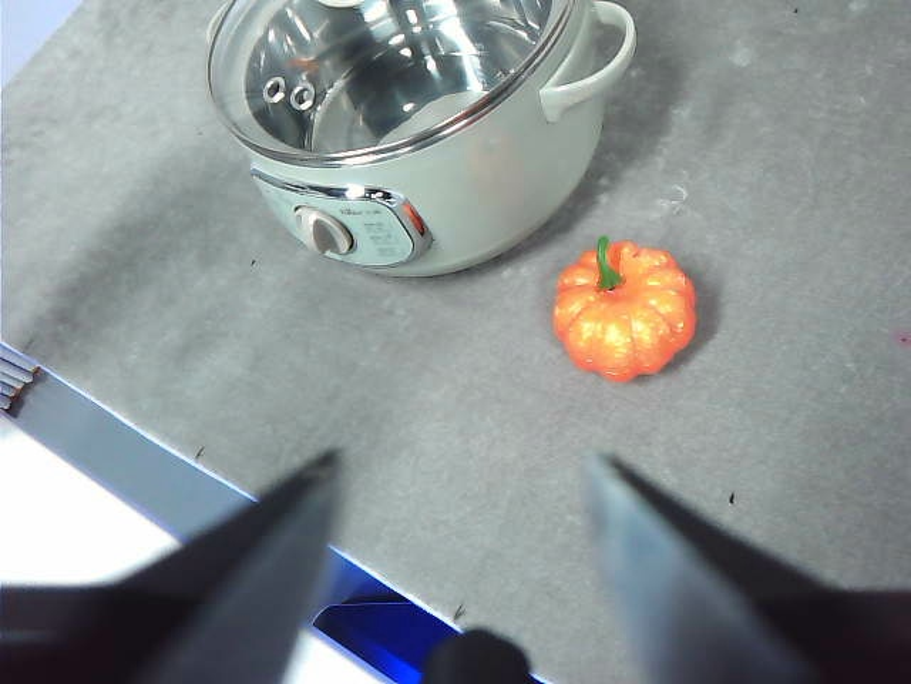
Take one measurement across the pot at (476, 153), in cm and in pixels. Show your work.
Real span: about 22.9 cm
Edge pixels: (237, 137), (598, 137)
Span in pixels = 598 - 237 = 361 px
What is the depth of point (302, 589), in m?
0.103
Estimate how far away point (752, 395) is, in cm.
36.9
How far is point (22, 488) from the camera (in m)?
0.504
